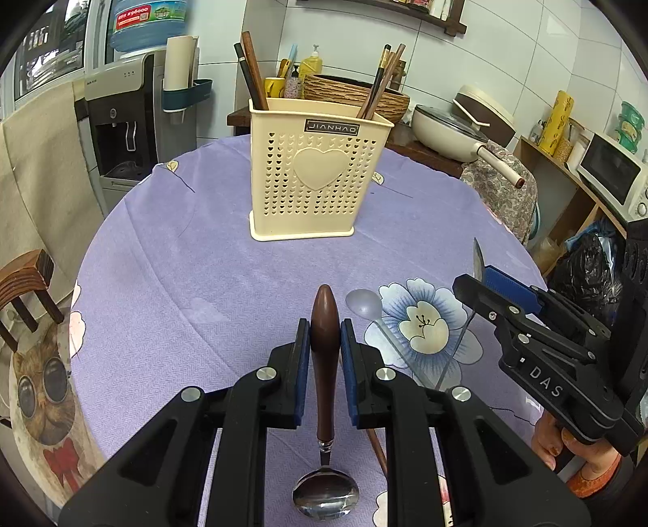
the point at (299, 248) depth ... 293 mm
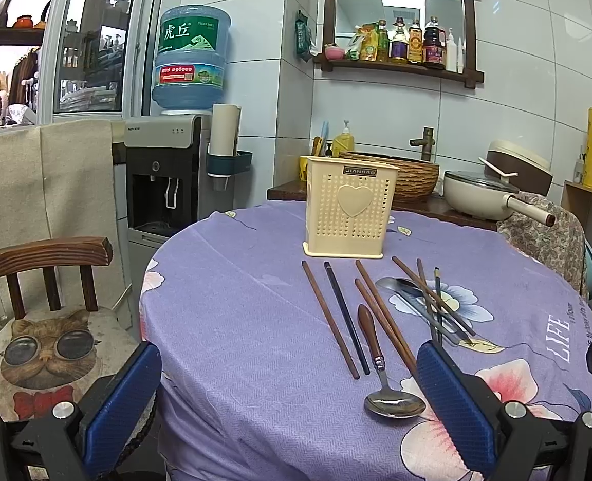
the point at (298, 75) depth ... 1185 mm
